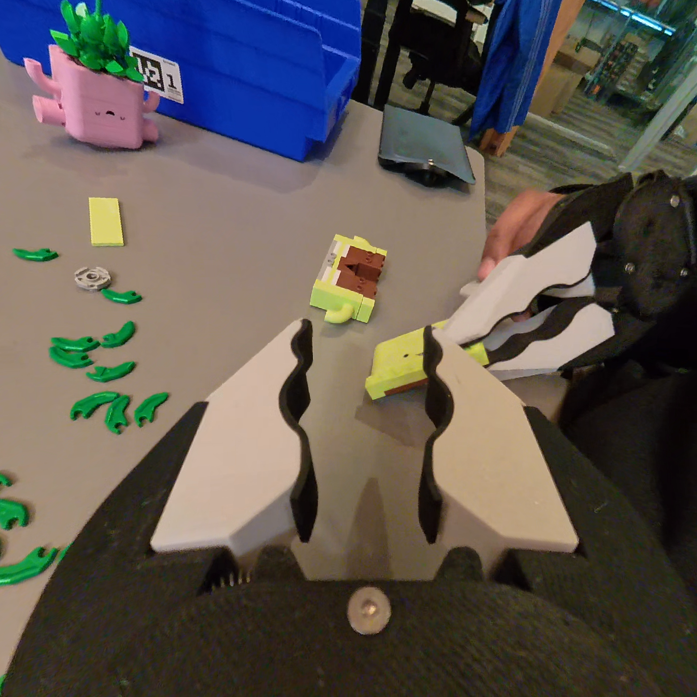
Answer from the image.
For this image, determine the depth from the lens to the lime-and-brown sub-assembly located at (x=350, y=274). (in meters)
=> 0.247 m
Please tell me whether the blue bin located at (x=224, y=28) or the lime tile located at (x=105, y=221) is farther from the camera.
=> the blue bin
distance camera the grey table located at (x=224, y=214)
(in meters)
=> 0.288 m
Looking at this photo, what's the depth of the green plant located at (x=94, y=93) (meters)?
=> 0.271 m
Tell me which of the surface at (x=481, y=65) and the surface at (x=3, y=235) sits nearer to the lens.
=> the surface at (x=3, y=235)
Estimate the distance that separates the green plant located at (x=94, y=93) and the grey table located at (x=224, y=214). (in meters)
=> 0.109 m
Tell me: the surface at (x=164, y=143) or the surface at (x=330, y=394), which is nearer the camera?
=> the surface at (x=330, y=394)
